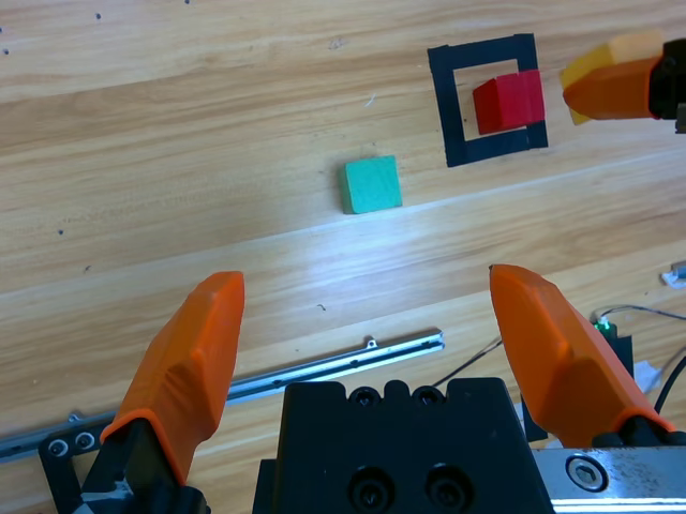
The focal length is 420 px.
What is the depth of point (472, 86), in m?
0.372
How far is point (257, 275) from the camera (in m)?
0.358
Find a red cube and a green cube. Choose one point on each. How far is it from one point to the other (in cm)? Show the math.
Red cube: pixel (508, 102), depth ≈ 33.7 cm
Green cube: pixel (370, 184), depth ≈ 32.5 cm
Difference across the image ≈ 13.2 cm
Depth difference = 33.7 − 32.5 = 1.2 cm
Straight-line distance = √(difference across the image² + depth difference²) = √(13.2² + 1.2²) = 13.3 cm
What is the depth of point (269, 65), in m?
0.342
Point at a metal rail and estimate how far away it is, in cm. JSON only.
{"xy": [17, 447], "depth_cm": 33.0}
